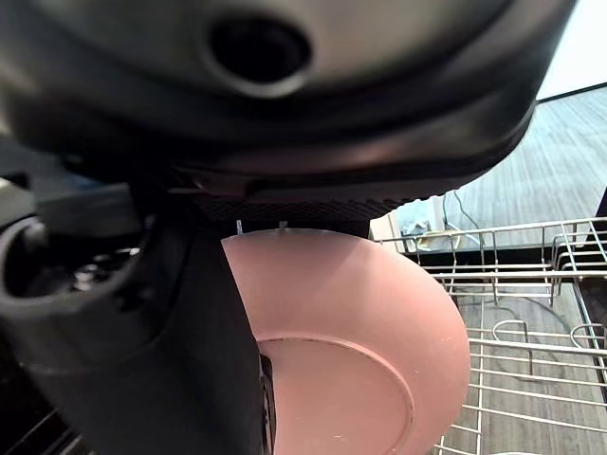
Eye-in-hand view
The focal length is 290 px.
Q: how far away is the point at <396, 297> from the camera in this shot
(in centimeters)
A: The depth is 12.7 centimeters.
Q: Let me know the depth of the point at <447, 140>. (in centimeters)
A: It's roughly 6.2 centimeters from the lens.
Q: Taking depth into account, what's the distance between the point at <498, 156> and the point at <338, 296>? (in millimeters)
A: Approximately 77 millimeters.
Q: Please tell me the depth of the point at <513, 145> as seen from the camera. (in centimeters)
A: Its depth is about 6.8 centimeters.
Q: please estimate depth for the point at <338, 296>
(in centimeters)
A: Around 12.3 centimeters.
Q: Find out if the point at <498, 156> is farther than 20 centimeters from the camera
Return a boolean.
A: False
